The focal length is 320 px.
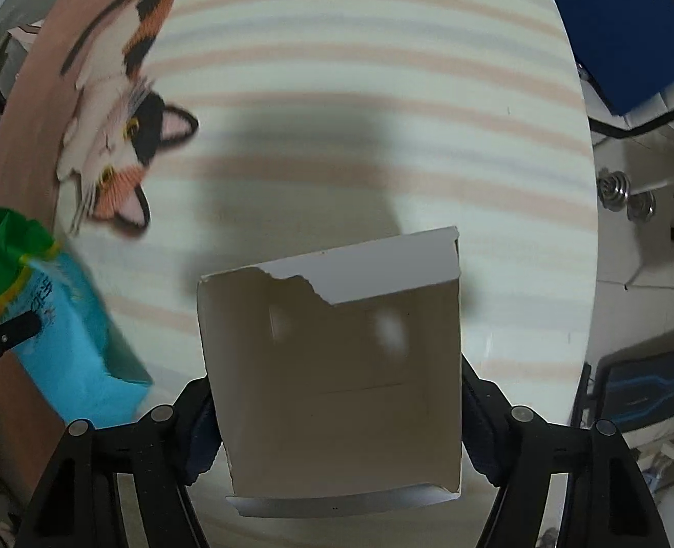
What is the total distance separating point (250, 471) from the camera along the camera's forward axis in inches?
3.08

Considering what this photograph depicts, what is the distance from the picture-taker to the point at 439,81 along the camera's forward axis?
161mm

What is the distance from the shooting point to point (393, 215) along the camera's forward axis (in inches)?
6.64

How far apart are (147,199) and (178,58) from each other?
0.380ft

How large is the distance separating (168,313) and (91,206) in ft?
0.386

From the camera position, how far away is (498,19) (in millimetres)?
151

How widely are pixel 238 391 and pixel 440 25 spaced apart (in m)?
0.237

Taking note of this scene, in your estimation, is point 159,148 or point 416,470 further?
point 159,148

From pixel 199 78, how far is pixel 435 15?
17.3 cm

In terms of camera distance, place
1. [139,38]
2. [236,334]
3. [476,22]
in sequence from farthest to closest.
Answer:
[139,38], [476,22], [236,334]

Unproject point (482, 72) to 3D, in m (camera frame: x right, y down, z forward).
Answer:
(0.094, -0.129, 0.157)

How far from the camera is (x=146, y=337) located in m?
0.188

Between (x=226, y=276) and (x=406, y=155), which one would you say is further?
(x=406, y=155)

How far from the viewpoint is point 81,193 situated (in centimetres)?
19.4

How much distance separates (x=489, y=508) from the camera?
168 millimetres

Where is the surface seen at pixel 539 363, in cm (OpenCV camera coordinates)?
(12.5, 5.6, 16.1)

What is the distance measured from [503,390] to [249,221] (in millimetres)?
185

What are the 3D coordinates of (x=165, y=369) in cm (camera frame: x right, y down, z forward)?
(-11.8, 6.6, 18.7)

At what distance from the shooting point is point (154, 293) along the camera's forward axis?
0.187m

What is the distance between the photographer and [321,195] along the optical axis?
0.173 m

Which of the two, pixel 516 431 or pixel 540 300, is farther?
pixel 540 300

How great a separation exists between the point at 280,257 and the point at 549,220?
16.3 cm

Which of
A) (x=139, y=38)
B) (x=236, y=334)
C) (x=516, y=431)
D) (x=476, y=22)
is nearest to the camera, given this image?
(x=516, y=431)
